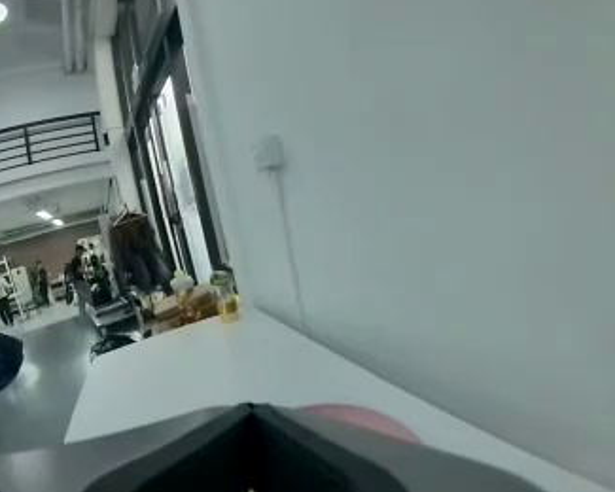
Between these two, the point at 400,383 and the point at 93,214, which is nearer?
the point at 400,383

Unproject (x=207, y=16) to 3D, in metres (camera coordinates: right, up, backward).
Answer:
(-0.328, 0.843, -0.841)

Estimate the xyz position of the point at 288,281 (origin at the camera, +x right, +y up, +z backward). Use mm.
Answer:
(-56, -107, -861)

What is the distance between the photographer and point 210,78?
932mm

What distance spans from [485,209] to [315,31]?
0.50 m

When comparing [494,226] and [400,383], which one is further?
[400,383]

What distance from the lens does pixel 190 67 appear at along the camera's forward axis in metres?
0.97

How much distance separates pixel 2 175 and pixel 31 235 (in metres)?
1.26

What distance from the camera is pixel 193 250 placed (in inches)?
100.80

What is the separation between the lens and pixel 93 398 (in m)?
0.52

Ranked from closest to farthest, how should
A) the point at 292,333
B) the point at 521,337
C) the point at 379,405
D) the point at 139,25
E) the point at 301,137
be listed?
the point at 521,337
the point at 379,405
the point at 301,137
the point at 292,333
the point at 139,25

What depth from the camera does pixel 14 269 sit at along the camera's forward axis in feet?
11.73

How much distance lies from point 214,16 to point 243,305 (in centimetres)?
108.0

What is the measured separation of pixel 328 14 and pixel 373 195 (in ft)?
1.29

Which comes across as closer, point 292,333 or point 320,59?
point 320,59

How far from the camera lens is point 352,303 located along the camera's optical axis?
2.200 ft

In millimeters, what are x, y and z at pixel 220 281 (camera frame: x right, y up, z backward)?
(-290, -117, -916)

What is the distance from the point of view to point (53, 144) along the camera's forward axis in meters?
3.72

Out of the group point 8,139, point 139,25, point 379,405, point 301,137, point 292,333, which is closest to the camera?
point 379,405

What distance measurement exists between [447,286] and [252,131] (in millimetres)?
674

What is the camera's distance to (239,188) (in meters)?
0.96

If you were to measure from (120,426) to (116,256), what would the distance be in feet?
11.37

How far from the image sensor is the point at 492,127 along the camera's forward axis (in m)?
0.37
